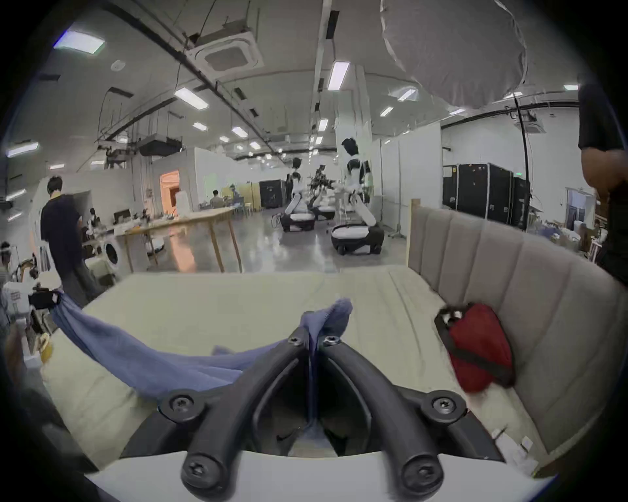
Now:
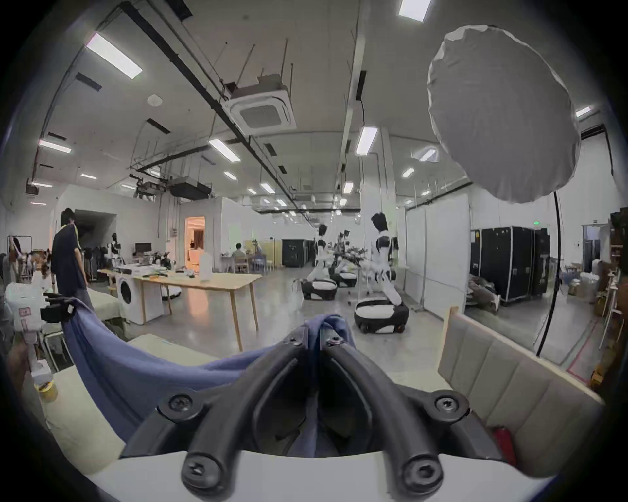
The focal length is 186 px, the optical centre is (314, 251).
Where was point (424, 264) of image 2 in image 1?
[399, 191]
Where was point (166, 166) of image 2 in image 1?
[133, 128]
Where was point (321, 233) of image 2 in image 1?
[295, 166]
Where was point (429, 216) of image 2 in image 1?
[403, 145]
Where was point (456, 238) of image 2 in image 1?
[428, 162]
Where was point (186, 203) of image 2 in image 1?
[158, 161]
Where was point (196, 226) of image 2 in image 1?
[171, 184]
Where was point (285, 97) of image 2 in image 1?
[251, 38]
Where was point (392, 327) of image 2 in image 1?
[368, 248]
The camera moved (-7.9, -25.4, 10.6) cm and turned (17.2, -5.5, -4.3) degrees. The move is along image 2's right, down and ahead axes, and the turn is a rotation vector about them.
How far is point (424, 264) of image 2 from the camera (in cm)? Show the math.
Same point in image 1: (399, 191)
Lens distortion: too large to triangulate
Estimated depth ≈ 280.6 cm
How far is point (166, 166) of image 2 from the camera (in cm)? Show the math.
Same point in image 1: (133, 128)
Lens distortion: too large to triangulate
Estimated depth ≈ 543.8 cm
